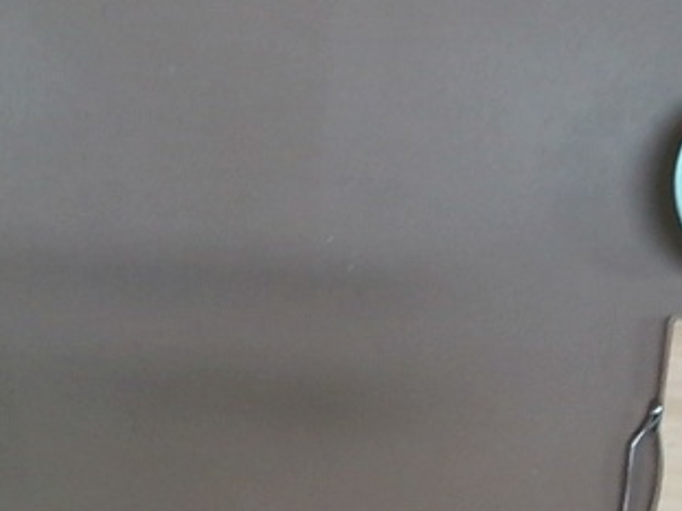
(1) Less than 0.3 m from the camera: is that where the surface at x=347, y=38 is? Yes or no?
Solution: No.
(2) How far is the surface at x=82, y=312 from where the picture was taken? Use m.
Solution: 0.637 m.
(3) Depth of the surface at x=505, y=82 from the viewer? Use m.
Solution: 0.577 m.
(4) I'd like to know the distance between the surface at x=538, y=255 and the surface at x=281, y=189. Use m.
Solution: 0.186 m.
